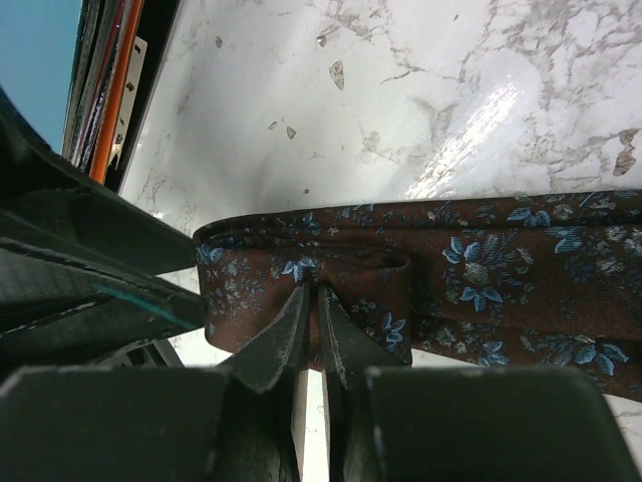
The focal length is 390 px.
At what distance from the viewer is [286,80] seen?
0.174 metres

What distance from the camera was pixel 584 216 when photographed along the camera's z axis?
0.358ft

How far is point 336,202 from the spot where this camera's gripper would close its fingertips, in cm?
4.5

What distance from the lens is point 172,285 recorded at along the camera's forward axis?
5.78 inches

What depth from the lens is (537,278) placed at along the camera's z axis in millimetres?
115

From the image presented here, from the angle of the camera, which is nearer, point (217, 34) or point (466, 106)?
point (466, 106)

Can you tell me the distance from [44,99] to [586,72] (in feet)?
0.888

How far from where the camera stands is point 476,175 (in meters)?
0.134

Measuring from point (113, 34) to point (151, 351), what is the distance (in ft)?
0.708

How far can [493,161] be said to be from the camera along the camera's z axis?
0.130 meters

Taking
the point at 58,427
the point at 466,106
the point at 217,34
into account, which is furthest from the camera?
the point at 217,34

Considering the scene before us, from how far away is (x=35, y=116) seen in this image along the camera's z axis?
0.244 m

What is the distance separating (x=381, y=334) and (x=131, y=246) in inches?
5.49

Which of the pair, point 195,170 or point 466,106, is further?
point 195,170

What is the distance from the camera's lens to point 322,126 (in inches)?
6.60

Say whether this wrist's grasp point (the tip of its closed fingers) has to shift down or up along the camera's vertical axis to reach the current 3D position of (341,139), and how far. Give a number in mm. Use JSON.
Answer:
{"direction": "up", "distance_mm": 63}

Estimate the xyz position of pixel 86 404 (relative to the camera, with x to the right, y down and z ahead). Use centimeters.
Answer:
(-1.9, 1.3, 3.2)

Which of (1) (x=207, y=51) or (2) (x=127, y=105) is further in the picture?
(2) (x=127, y=105)

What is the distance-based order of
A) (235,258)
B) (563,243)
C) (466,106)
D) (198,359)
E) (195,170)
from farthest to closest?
(198,359)
(195,170)
(235,258)
(466,106)
(563,243)

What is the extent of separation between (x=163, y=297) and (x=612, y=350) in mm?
147

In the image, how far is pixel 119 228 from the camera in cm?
18.1

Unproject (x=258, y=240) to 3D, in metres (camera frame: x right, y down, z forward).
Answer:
(-0.027, -0.001, 0.174)

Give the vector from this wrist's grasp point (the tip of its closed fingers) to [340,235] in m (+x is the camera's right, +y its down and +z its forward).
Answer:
(0.011, -0.023, 0.012)

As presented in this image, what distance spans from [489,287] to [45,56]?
256 mm

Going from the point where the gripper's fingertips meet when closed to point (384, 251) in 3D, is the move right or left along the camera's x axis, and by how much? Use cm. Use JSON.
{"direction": "right", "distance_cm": 2.6}

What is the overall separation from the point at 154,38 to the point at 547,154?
205 millimetres

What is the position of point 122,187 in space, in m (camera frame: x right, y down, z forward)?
(-0.139, -0.039, 0.275)
